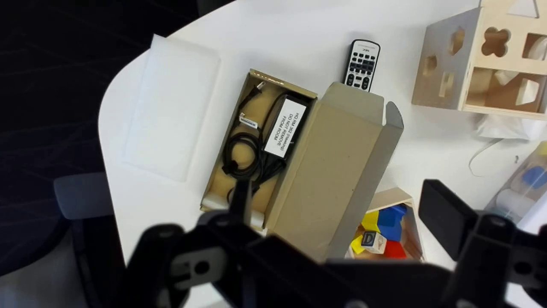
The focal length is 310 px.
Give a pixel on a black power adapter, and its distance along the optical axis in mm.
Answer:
(286,128), 546 mm

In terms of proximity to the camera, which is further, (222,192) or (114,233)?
(114,233)

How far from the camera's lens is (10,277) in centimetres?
68.2

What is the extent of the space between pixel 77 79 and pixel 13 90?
0.271 meters

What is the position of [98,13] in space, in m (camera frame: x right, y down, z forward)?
(-0.695, -0.554, 1.225)

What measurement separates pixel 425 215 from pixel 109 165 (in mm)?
576

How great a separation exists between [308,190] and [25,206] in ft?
4.771

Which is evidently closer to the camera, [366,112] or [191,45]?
[366,112]

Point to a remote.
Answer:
(363, 64)

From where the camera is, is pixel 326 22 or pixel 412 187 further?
pixel 412 187

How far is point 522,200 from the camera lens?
578 millimetres

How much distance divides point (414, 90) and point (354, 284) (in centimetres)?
56.6

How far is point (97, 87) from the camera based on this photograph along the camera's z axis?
4.226ft

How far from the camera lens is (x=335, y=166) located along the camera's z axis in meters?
0.500

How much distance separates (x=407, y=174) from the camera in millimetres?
610

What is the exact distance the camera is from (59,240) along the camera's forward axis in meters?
0.812

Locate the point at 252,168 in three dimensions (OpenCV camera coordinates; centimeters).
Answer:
(-4.3, 2.4, 57.3)

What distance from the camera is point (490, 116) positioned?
0.566 m

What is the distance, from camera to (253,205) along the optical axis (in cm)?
59.9

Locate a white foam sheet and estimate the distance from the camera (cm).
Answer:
[171,107], 56.2 cm
